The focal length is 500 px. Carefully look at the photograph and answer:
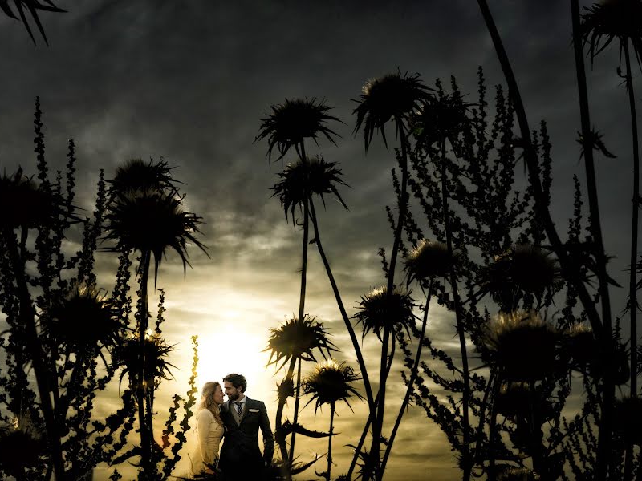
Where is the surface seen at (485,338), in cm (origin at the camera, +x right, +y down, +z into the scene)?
(144, 86, 433)

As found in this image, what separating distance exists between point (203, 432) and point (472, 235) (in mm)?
6328

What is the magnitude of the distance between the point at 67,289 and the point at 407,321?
544 centimetres

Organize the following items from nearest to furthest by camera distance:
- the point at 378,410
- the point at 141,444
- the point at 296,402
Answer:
the point at 141,444, the point at 378,410, the point at 296,402

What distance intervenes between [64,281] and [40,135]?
2.79 metres

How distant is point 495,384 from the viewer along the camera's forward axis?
13.7ft

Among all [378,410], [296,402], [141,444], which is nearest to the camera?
[141,444]

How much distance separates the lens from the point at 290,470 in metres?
5.22

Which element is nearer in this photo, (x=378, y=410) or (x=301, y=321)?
(x=378, y=410)

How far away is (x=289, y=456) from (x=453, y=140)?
6654 mm

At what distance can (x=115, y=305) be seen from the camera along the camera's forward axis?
6362 millimetres

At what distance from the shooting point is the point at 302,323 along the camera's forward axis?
27.1 feet

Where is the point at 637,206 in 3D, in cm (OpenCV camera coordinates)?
(357, -38, 557)

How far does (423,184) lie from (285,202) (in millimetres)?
3115

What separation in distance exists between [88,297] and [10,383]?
10.4ft

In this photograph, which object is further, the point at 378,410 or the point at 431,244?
the point at 431,244

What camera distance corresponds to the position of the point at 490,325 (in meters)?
4.45

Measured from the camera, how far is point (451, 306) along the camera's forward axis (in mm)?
9780

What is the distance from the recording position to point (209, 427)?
8.43 metres

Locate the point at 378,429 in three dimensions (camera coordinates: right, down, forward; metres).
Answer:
(0.76, 2.50, 6.56)

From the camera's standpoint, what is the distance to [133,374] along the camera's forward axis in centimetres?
563

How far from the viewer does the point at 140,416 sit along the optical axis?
440 centimetres

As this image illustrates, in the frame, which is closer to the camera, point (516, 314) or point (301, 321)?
point (516, 314)
